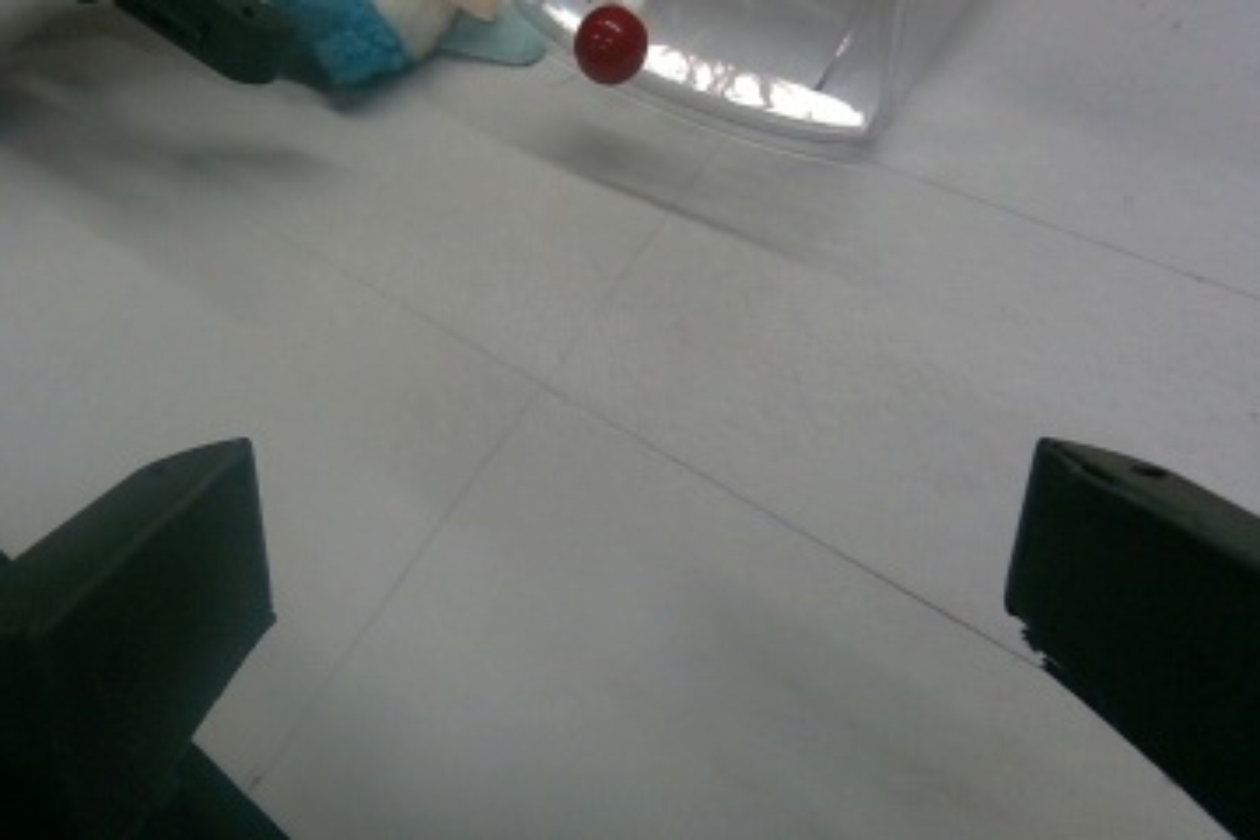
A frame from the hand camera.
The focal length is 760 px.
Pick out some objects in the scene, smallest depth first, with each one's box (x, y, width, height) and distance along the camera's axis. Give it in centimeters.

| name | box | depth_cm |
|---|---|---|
| red ball | [574, 4, 74, 80] | 17.5 |
| clear plastic container | [518, 0, 392, 140] | 20.8 |

